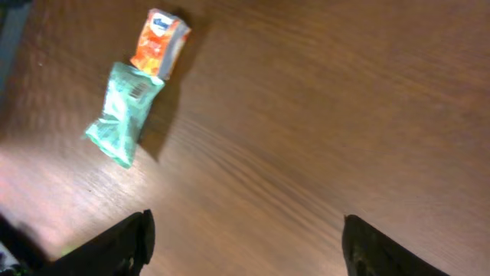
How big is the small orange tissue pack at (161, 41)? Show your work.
Physical size ≈ 7.5 cm
Edges: (149, 73), (172, 15)
Size in pixels = √((172 − 149)² + (73 − 15)²) = 62 px
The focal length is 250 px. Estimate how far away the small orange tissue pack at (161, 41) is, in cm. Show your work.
Distance = focal length × physical size / size in pixels = 250 × 7.5 / 62 = 30.2 cm
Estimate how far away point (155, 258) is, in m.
0.344
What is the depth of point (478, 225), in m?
0.220
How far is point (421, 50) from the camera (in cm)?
23.2
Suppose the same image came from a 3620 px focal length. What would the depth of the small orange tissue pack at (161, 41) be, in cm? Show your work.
Distance = focal length × physical size / size in pixels = 3620 × 7.5 / 62 = 437.9 cm
